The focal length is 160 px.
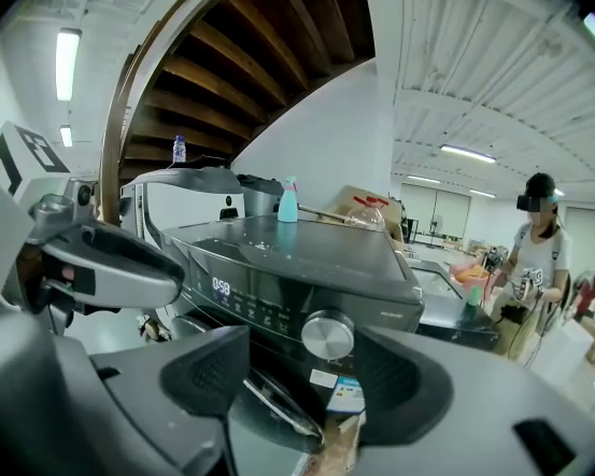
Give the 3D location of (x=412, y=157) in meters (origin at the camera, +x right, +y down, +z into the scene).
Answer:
(3.343, -2.383, 3.937)

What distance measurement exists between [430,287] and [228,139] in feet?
7.664

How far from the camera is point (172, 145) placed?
1304 millimetres

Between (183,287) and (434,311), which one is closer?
(183,287)

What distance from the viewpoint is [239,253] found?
257 millimetres

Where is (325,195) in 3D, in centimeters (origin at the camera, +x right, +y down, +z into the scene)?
(28.8, -44.2, 165.2)

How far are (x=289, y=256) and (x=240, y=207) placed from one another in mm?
752

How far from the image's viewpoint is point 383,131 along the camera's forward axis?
5.030 ft

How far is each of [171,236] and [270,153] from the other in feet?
5.460

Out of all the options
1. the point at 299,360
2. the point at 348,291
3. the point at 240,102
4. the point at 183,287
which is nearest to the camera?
the point at 348,291

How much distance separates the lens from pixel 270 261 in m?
0.238

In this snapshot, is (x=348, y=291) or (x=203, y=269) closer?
(x=348, y=291)

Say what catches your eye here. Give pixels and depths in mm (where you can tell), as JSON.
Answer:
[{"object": "lit display", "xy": [225, 288], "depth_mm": 244}, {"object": "blue bottle", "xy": [289, 203], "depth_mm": 653}, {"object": "dial", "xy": [328, 333], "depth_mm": 167}, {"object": "headset", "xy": [538, 185]}]

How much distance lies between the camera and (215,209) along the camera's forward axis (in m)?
0.714

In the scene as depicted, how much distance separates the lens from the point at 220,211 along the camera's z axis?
2.432 ft

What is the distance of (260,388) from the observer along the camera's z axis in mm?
208

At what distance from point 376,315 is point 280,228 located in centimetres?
38.8

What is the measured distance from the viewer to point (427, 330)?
466mm
